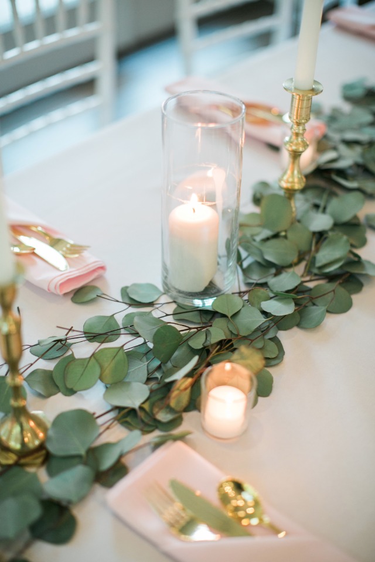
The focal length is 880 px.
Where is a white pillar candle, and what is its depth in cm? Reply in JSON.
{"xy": [193, 245], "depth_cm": 105.2}
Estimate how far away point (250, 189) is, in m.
1.318
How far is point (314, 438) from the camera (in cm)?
95.6
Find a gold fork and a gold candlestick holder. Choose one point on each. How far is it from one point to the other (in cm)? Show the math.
Gold fork: at (58, 242), depth ≈ 115.0 cm
Gold candlestick holder: at (297, 139), depth ≈ 114.4 cm
Gap across the image ≈ 33.7 cm
Depth gap = 115.0 - 114.4 = 0.6 cm
Straight-line distance = √(gap across the image² + depth gap²) = √(33.7² + 0.6²) = 33.7 cm
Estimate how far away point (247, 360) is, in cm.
95.3
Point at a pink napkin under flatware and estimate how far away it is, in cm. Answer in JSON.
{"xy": [251, 127], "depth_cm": 142.6}
